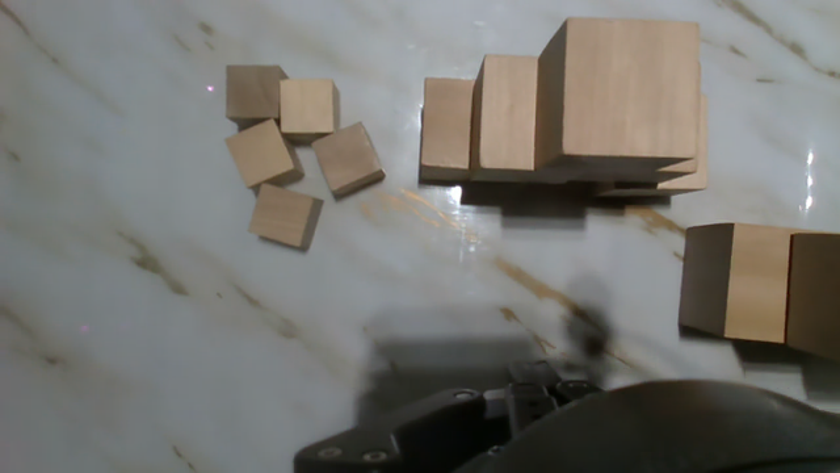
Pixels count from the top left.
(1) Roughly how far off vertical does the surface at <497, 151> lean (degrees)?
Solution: 87
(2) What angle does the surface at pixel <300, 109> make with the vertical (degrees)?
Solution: 89
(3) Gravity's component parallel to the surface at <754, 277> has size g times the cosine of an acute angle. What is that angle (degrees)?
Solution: 88
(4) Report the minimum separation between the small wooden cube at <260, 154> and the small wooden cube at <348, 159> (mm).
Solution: 11
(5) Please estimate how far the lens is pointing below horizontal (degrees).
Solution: 89
